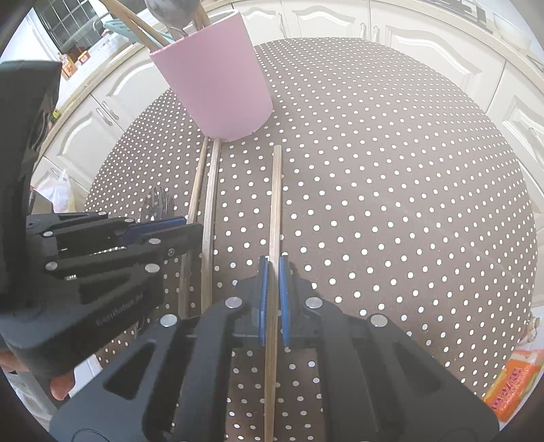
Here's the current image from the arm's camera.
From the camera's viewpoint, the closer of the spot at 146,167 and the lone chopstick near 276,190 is the lone chopstick near 276,190.
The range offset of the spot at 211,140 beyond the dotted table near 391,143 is 0.043m.
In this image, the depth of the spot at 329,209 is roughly 0.133m.
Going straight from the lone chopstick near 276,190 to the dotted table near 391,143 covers 0.101m.
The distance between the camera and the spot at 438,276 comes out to 0.096m.
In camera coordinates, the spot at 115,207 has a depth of 0.190m.
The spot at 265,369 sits 0.096m from the camera.
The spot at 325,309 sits 0.078m from the camera.
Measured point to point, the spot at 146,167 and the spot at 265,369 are 0.225m apart.
